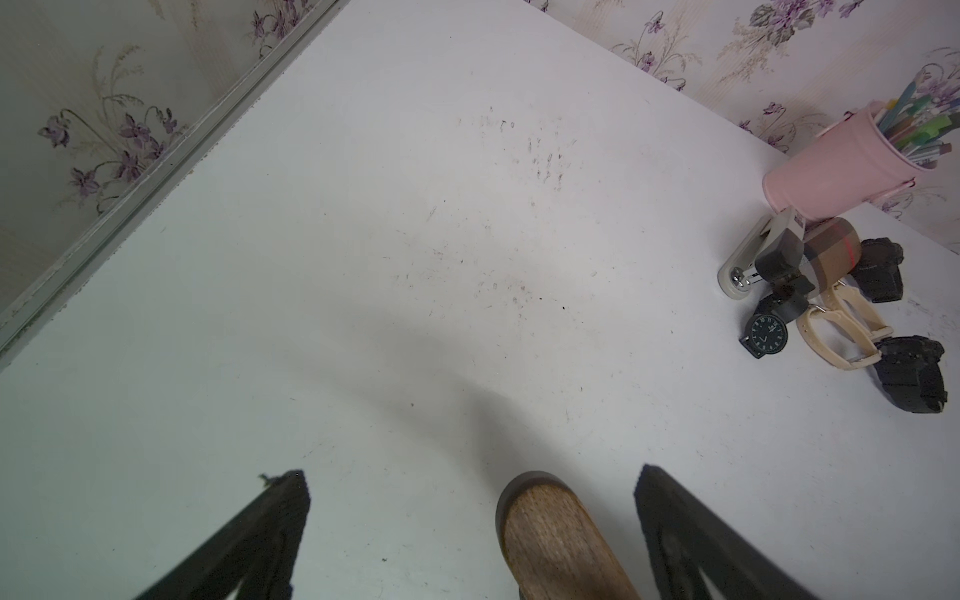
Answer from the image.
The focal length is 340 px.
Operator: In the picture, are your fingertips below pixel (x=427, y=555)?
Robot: Nope.
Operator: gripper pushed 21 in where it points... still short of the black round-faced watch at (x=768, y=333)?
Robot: nope
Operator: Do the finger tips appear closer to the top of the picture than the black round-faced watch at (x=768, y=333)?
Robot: Nope.
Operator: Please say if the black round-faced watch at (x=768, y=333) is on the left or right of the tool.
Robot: Easy: right.
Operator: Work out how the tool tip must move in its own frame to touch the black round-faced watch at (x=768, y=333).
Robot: It's 12.2 in to the right, 4.1 in down and 9.3 in forward in the gripper's frame.
